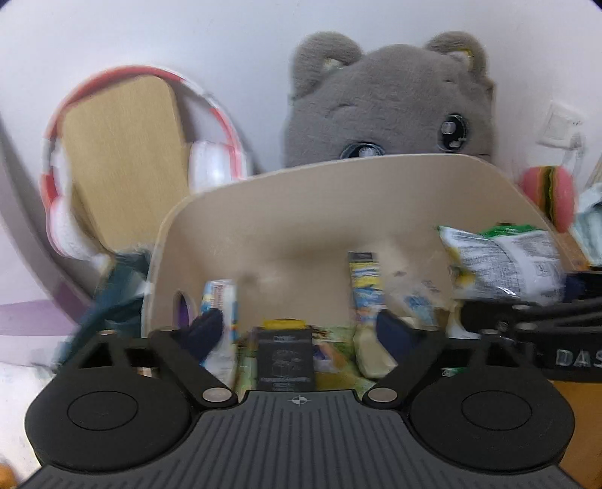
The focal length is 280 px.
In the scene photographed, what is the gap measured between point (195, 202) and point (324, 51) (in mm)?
176

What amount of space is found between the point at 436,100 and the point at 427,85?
18 millimetres

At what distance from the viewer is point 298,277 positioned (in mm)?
296

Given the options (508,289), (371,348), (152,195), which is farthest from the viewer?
(152,195)

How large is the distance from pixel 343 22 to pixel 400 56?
0.066 metres

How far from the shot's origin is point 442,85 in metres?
0.219

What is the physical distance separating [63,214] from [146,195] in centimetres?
11.1

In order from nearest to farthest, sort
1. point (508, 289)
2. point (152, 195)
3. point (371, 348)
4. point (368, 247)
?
1. point (508, 289)
2. point (371, 348)
3. point (152, 195)
4. point (368, 247)

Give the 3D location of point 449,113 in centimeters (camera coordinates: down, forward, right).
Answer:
(-14.2, 23.3, 15.1)

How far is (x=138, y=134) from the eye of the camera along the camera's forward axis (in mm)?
221

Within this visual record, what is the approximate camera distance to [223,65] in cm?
22.2

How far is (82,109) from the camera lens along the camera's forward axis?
18.6 cm

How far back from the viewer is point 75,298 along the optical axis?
0.339 meters

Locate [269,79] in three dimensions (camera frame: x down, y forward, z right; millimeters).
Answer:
(-173, 242, -32)

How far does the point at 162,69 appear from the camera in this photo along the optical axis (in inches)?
7.50

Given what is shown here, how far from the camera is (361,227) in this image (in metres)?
0.283

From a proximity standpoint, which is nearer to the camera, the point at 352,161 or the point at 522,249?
the point at 522,249

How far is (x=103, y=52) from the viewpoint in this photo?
17.2cm

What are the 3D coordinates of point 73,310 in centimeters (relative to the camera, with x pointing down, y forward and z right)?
(9.3, 32.8, -36.0)

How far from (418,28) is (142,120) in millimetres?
299

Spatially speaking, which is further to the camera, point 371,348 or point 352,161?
point 352,161

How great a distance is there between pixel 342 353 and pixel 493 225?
203 mm

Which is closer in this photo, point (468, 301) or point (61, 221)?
point (468, 301)
